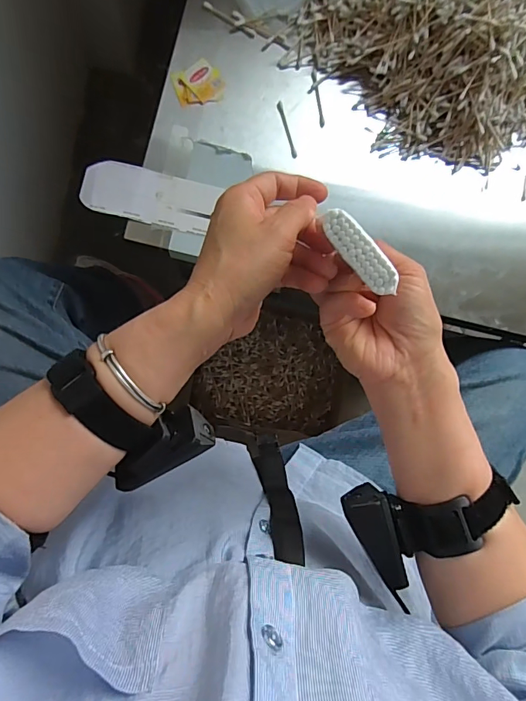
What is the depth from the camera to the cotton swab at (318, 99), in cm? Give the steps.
Opposite edges: (312, 70), (322, 128)
Physical size across the view ~ 7.2 cm
Apparent size = sqrt((322 - 312)**2 + (128 - 70)**2) = 59 px
Focal length ~ 440 px
Distance from the camera = focal length * physical size / apparent size = 440 * 7.2 / 59 = 53.7 cm
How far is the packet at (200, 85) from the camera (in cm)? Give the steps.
Opposite edges: (174, 92), (221, 75)
Physical size across the view ~ 5.9 cm
Apparent size = sqrt((221 - 174)**2 + (92 - 75)**2) = 50 px
Distance from the camera = focal length * physical size / apparent size = 440 * 5.9 / 50 = 51.9 cm
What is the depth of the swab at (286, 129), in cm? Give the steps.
Opposite edges: (278, 101), (295, 159)
Physical size across the view ~ 7.3 cm
Apparent size = sqrt((295 - 278)**2 + (159 - 101)**2) = 60 px
Distance from the camera = focal length * physical size / apparent size = 440 * 7.3 / 60 = 53.5 cm
